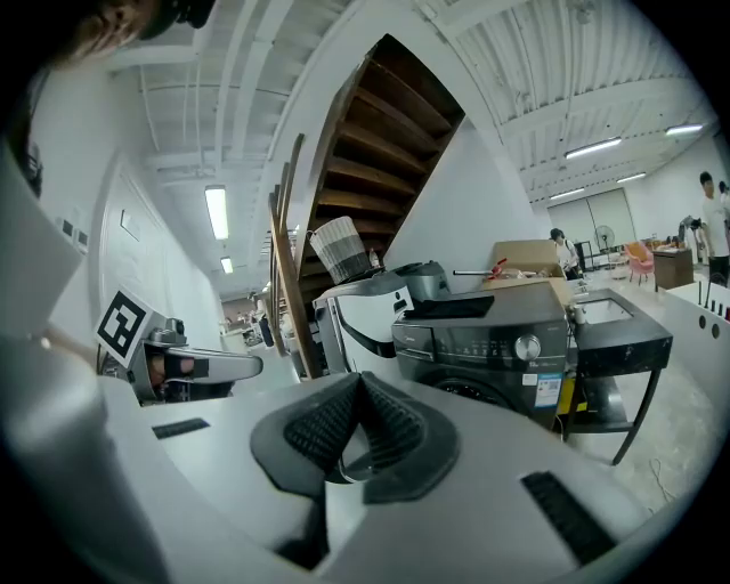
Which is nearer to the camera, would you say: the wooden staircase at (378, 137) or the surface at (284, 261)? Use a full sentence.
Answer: Depth-wise, of the wooden staircase at (378, 137) and the surface at (284, 261), the nearer is the wooden staircase at (378, 137).
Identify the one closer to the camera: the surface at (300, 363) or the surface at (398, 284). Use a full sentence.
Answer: Between the surface at (398, 284) and the surface at (300, 363), the nearer to the camera turns out to be the surface at (398, 284).
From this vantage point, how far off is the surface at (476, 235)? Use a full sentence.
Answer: By my estimate, the surface at (476, 235) is 1.58 m from the camera.
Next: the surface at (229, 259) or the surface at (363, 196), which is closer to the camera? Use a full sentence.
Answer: Of the surface at (229, 259) and the surface at (363, 196), the camera is closer to the surface at (363, 196).
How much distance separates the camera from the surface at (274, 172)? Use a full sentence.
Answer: Along the camera's viewing axis, the surface at (274, 172) is 1.48 m out.
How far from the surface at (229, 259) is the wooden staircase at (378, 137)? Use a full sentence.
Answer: The wooden staircase at (378, 137) and the surface at (229, 259) sit about 3.61 m from each other.
